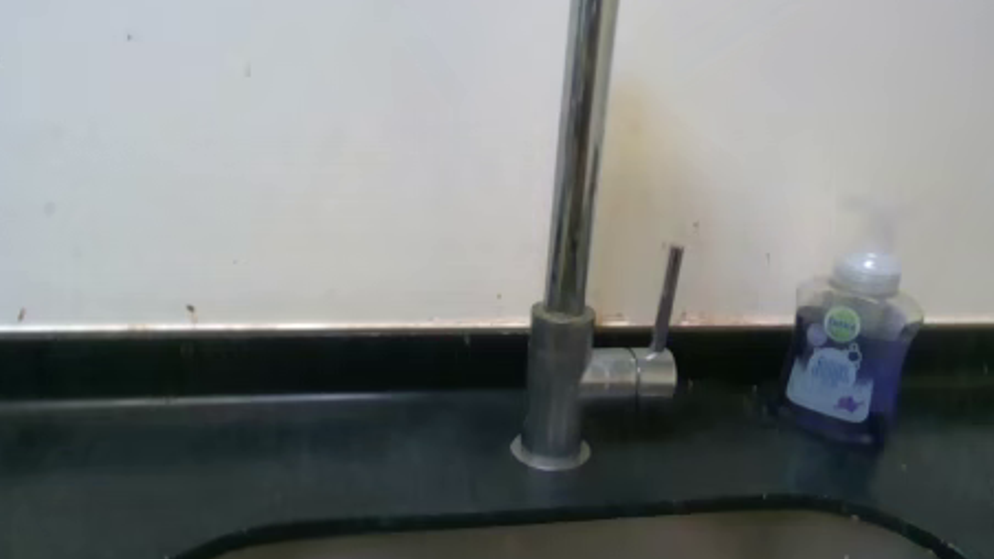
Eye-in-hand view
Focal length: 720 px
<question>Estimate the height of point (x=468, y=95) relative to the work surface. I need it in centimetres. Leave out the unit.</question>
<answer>19.8</answer>
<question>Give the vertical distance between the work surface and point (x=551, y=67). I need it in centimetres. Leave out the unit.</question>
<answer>21.7</answer>
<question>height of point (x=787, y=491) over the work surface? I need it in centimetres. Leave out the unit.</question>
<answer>0.0</answer>
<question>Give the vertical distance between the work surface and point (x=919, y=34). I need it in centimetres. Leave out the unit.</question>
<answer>25.3</answer>
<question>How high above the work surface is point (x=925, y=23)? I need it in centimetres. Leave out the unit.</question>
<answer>26.0</answer>
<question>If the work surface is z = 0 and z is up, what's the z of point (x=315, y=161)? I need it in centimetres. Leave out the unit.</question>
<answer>15.6</answer>
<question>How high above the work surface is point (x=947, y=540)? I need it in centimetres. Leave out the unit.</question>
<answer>0.0</answer>
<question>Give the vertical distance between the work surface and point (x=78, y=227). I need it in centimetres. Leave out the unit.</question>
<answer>11.3</answer>
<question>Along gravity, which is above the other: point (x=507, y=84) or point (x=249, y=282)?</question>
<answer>point (x=507, y=84)</answer>
